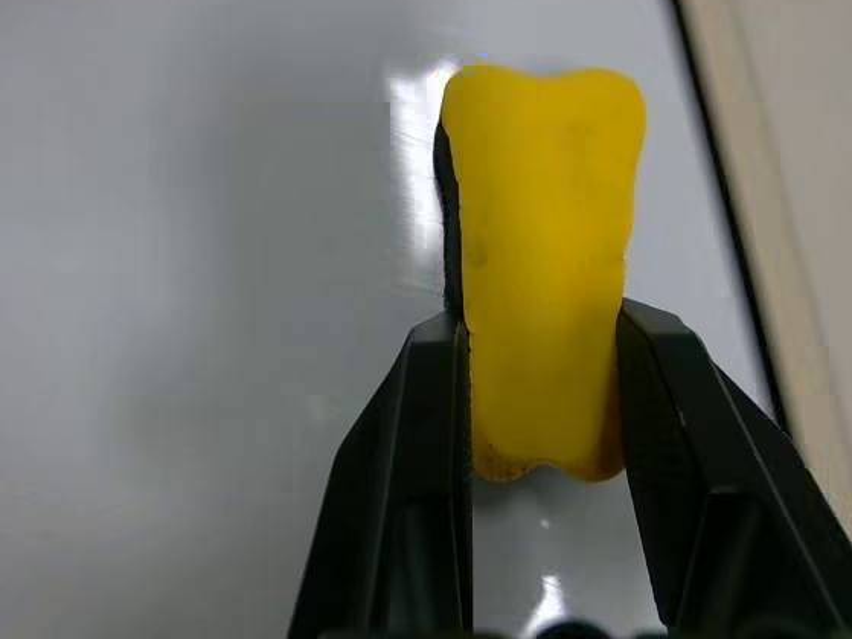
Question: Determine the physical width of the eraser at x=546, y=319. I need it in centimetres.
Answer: 2.9 centimetres

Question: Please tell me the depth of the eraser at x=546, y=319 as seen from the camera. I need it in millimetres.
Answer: 90 millimetres

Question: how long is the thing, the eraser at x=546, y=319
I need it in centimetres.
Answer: 6.3 centimetres

